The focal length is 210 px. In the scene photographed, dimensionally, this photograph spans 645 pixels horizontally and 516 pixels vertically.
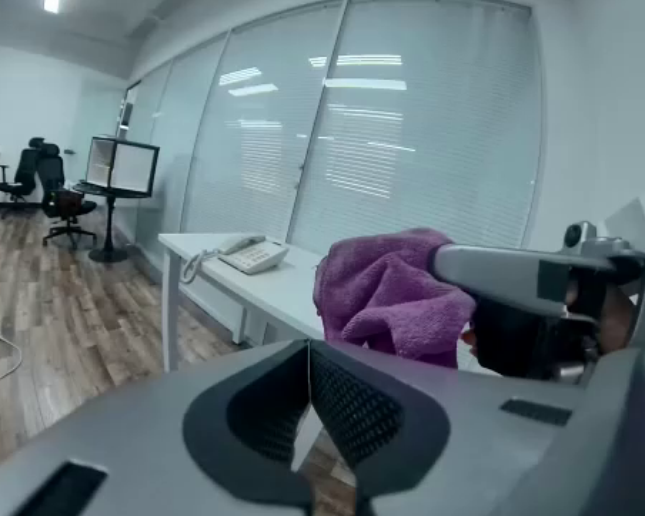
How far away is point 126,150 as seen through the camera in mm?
1270

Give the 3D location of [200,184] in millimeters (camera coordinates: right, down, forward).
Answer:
(-946, -559, 1463)

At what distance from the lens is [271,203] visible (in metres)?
1.20

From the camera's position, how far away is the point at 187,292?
5.455ft

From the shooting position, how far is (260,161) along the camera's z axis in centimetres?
120.1

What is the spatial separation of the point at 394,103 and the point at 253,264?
0.96m

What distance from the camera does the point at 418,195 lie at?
34.87 inches

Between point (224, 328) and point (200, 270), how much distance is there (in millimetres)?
1048

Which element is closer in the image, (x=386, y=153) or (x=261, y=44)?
(x=386, y=153)

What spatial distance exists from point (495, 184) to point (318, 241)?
0.86 m

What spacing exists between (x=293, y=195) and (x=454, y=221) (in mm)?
791

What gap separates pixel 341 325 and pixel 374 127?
3.371ft

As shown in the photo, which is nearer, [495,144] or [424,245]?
[424,245]

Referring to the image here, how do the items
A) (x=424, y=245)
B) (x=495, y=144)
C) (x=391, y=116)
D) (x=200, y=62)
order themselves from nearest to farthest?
(x=424, y=245), (x=495, y=144), (x=391, y=116), (x=200, y=62)

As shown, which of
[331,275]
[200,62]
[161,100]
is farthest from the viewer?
[161,100]

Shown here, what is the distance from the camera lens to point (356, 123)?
0.95 m

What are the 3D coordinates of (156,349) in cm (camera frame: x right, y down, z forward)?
(-96.7, 57.1, 104.2)

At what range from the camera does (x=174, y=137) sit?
5.203 feet

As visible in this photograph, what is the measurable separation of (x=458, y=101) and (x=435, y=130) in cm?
18.1

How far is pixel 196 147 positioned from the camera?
1456 mm

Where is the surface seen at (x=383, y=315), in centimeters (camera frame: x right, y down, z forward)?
(3.4, 3.3, 12.0)

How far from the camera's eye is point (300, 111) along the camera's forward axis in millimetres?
1049

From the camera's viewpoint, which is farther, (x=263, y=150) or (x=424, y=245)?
(x=263, y=150)
